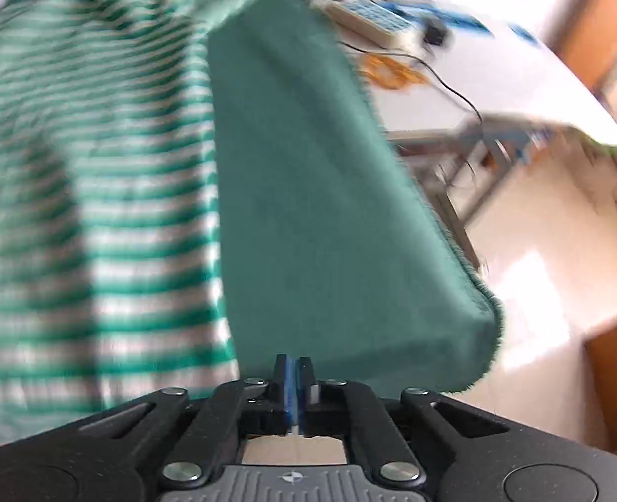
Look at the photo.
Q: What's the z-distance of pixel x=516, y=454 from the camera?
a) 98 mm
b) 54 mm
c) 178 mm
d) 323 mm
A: b)
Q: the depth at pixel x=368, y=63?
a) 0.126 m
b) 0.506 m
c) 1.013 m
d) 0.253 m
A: b)
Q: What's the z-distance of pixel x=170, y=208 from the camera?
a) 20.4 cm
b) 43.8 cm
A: a)
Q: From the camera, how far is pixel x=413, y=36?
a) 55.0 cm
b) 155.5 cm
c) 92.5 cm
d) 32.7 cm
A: a)
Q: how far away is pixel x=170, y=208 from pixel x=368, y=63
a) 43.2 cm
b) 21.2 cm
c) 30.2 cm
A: a)
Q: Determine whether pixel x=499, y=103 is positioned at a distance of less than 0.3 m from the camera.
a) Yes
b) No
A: b)
